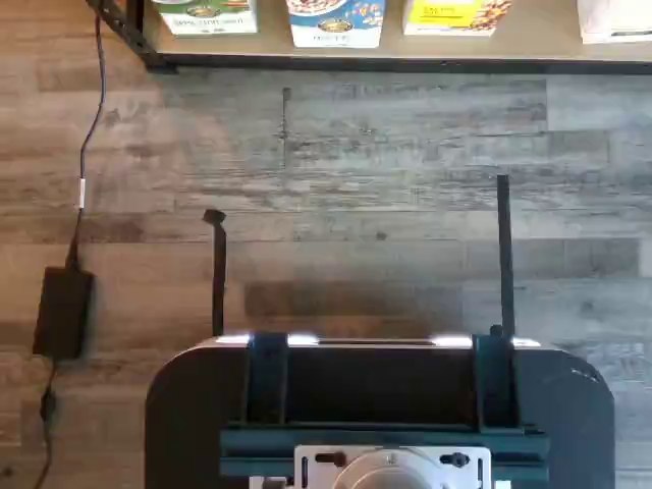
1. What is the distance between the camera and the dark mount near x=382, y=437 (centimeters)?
~56.9 cm
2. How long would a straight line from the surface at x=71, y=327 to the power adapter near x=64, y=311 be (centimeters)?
~2.8 cm
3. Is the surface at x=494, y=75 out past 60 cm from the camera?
yes
